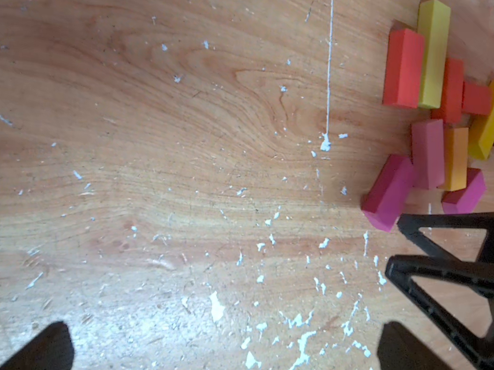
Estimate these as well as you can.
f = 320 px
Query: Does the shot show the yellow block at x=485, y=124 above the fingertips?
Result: yes
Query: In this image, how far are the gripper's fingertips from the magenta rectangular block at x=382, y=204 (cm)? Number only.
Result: 22.0
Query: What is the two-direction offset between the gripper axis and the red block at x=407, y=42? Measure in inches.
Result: 6.2 to the right / 2.0 up
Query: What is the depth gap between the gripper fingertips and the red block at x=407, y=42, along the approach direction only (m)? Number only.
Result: 0.218
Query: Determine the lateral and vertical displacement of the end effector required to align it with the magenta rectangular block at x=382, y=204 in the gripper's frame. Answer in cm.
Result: 13.5 to the right / 6.5 down
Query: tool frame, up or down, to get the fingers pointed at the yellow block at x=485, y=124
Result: down
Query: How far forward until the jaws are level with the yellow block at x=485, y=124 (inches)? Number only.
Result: 10.3
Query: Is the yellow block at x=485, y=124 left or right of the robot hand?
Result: right
